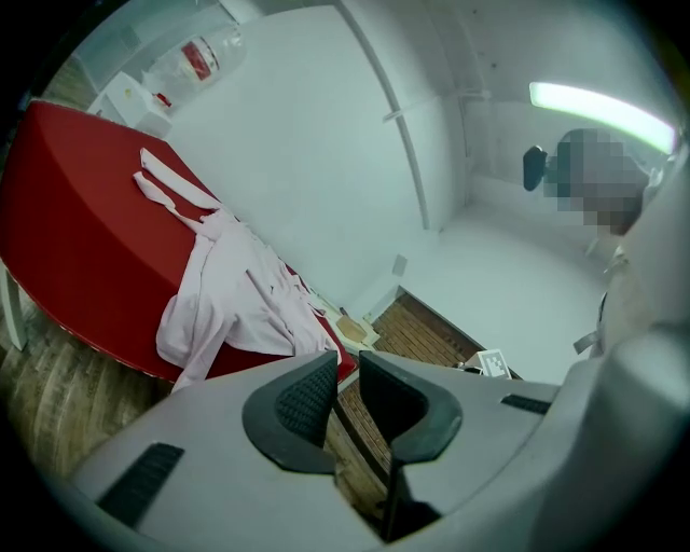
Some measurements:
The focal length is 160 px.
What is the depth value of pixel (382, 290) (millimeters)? It's 1713 mm away.
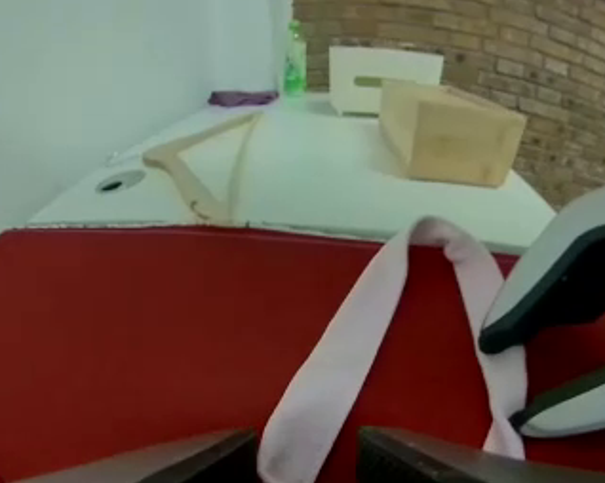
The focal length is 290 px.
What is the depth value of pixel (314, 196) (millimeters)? It's 267 mm away.
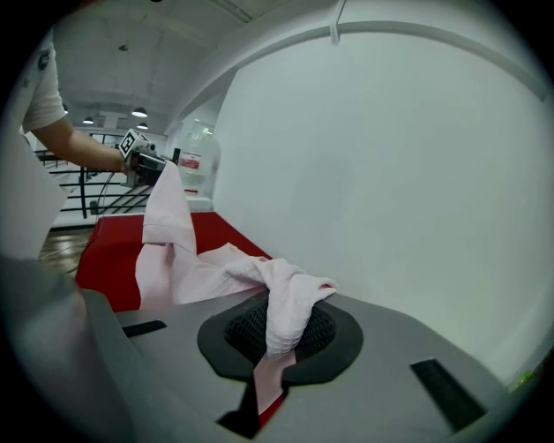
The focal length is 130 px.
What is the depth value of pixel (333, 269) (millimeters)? It's 463 mm away.
